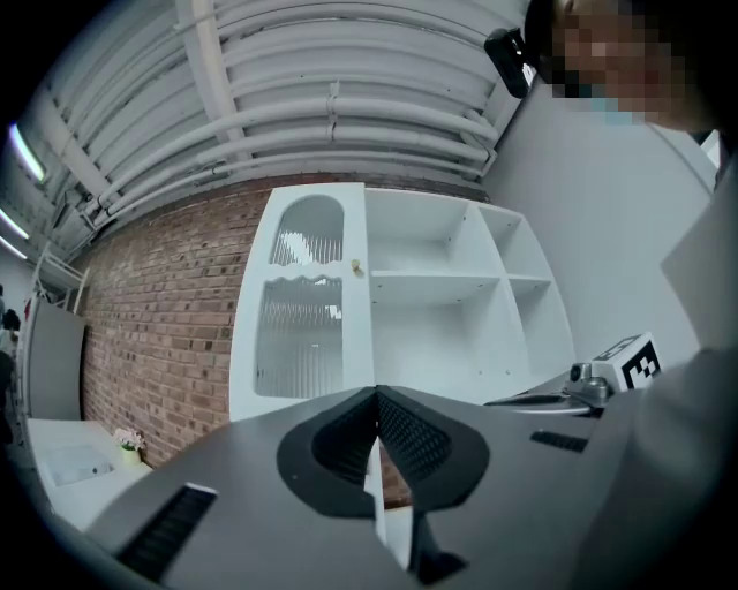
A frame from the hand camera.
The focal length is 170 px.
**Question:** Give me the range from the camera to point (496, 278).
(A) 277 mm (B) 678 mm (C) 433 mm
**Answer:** C

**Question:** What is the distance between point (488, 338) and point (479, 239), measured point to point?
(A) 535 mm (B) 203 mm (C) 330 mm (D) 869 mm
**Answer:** C

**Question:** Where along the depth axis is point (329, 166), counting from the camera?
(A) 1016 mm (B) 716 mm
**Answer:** A

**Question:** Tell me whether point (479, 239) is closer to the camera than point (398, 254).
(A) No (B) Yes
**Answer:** B

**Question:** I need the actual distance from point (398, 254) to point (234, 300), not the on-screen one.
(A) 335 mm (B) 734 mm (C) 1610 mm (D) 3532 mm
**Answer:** B

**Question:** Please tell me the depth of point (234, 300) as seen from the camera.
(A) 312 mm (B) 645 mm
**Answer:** B

